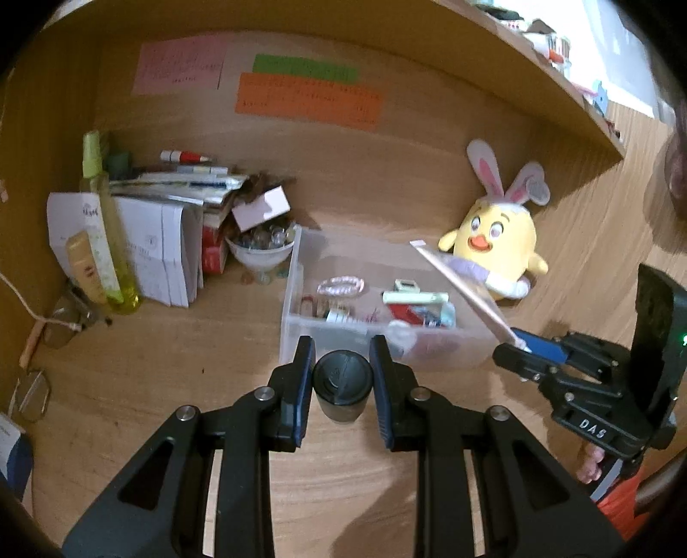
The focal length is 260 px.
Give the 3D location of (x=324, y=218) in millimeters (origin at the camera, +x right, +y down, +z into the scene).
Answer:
(-31, -97, 429)

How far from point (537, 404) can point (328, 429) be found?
0.290m

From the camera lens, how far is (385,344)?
108 millimetres

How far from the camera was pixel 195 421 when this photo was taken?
0.063m

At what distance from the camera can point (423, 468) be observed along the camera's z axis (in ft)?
0.175

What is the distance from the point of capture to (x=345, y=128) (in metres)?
0.345

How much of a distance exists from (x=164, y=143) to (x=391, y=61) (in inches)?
14.05

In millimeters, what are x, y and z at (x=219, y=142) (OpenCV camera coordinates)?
(-180, -196, 317)

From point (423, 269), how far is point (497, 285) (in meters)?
0.120

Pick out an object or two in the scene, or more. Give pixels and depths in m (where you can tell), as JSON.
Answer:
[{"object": "yellow-green spray bottle", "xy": [103, 232]}, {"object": "yellow plush chick", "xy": [494, 241], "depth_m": 0.366}, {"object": "shelf", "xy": [515, 56]}, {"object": "tube", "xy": [464, 288]}, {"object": "dark bottle", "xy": [342, 386], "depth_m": 0.098}, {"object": "clear plastic box", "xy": [293, 337]}]

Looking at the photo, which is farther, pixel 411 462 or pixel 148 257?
pixel 148 257

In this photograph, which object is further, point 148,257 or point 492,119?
point 492,119

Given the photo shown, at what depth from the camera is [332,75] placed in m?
0.289

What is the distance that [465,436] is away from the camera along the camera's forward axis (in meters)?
0.063

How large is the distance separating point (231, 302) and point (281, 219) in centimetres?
14.2

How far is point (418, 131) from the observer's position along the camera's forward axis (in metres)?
0.362

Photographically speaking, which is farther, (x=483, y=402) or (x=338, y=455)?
(x=483, y=402)

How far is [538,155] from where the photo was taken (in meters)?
0.365
